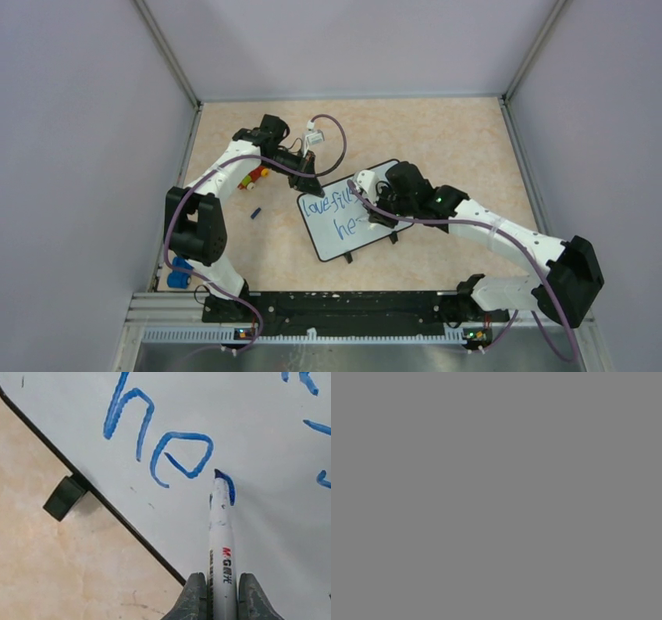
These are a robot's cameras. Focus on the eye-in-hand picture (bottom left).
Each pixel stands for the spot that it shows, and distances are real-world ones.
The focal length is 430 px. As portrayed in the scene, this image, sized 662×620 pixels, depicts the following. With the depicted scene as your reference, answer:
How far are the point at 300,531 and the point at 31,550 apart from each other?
181 mm

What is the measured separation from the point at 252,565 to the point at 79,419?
0.367 feet

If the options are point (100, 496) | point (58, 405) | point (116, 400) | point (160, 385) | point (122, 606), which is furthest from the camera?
point (122, 606)

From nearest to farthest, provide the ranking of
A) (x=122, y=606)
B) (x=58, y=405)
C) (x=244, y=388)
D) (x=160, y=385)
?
(x=244, y=388)
(x=160, y=385)
(x=58, y=405)
(x=122, y=606)

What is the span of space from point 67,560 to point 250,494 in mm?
148

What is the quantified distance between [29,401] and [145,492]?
8.1cm

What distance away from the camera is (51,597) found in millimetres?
286

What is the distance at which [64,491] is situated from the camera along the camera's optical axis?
249 mm

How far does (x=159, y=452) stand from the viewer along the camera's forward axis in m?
0.20

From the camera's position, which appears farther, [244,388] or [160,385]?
[160,385]

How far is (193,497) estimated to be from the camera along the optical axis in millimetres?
204

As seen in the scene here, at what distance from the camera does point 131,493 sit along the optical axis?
0.768ft

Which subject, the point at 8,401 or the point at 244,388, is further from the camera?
the point at 8,401

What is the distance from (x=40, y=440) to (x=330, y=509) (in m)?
0.17

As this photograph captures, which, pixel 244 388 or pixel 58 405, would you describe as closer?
pixel 244 388

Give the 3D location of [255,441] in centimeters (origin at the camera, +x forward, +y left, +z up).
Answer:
(16.5, -3.5, 2.1)

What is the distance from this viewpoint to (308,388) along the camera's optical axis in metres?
0.14

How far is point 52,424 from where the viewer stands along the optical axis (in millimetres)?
244

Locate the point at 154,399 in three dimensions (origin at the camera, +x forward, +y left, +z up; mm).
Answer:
(187, 4, 40)

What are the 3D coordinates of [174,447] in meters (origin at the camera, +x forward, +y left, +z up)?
(0.195, -0.005, 0.021)

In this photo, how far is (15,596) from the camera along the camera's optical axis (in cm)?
28.9

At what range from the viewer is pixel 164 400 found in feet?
0.60

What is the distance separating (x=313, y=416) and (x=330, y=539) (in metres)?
0.05
